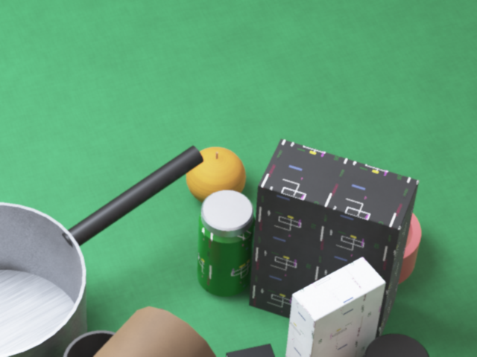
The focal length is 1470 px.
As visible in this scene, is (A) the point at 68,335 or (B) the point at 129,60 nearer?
(A) the point at 68,335

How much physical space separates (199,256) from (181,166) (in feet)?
0.346

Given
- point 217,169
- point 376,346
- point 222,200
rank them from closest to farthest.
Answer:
point 376,346
point 222,200
point 217,169

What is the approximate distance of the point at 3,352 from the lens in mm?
1577

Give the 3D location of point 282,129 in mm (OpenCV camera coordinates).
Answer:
(55, -61, 1811)

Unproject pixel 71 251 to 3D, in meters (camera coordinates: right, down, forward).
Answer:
(-0.177, 0.077, 1.556)

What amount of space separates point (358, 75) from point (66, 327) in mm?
586

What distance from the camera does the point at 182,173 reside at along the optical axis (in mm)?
1585

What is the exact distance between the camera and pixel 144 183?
157.1 cm

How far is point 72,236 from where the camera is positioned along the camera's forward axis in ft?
5.066

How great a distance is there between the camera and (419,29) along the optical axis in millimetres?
1937

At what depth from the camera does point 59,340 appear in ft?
4.854

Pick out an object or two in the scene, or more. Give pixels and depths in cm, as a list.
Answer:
- jar (225, 243): 156.1 cm

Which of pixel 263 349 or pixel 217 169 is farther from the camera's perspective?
pixel 217 169

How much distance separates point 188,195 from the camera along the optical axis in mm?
1736

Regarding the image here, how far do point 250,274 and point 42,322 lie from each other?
234mm

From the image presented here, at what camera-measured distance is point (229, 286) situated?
1620 millimetres

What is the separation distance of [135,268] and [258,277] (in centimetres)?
15.6
